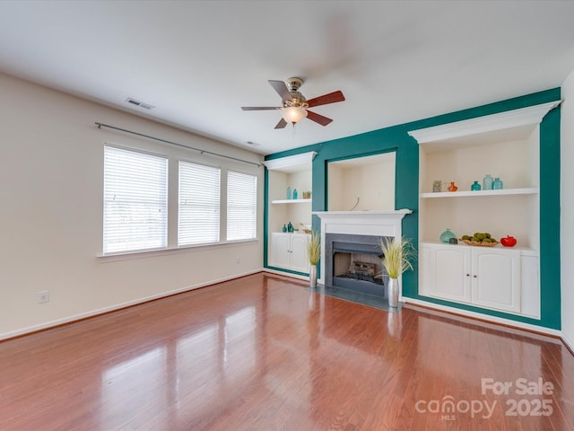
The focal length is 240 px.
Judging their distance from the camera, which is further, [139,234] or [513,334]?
[139,234]

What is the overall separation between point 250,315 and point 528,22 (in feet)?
12.8

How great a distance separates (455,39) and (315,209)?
3.29 m

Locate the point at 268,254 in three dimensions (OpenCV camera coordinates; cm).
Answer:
(-43, 92, 575)

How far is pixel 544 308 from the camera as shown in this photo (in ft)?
9.20

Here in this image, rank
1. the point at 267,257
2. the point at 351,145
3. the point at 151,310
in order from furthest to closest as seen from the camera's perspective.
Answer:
the point at 267,257, the point at 351,145, the point at 151,310

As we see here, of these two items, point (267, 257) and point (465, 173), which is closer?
point (465, 173)

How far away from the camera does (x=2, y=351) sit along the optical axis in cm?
237

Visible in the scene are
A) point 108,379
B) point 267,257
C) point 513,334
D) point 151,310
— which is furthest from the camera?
point 267,257

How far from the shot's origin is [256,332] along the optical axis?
279cm

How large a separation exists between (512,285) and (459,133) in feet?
6.68

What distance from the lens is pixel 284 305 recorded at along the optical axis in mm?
3633

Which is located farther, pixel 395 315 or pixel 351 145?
pixel 351 145

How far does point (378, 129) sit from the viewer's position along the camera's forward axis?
13.3ft

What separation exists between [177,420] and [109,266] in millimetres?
2546

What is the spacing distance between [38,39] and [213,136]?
2.59 meters

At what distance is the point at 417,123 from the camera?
368cm

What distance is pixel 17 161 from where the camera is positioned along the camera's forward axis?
2658mm

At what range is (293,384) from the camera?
1930 mm

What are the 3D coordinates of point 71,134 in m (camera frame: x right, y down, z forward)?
(-2.68, -1.01, 3.03)

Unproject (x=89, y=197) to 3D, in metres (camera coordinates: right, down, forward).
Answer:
(-2.56, -0.23, 3.15)

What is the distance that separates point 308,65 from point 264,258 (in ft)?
14.1

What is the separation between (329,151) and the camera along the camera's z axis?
4.68 m
